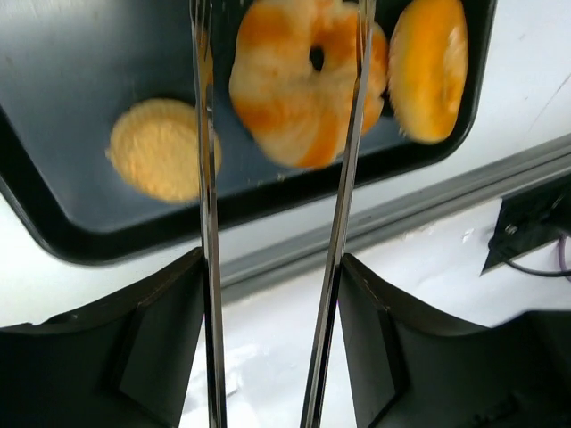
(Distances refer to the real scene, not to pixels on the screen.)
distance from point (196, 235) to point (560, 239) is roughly 505 millimetres
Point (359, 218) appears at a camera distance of 339 millimetres.
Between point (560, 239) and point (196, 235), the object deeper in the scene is point (560, 239).
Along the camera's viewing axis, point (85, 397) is 63 millimetres out.
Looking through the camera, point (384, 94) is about 244 millimetres away.
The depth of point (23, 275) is 253 millimetres.
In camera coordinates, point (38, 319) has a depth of 276 millimetres.
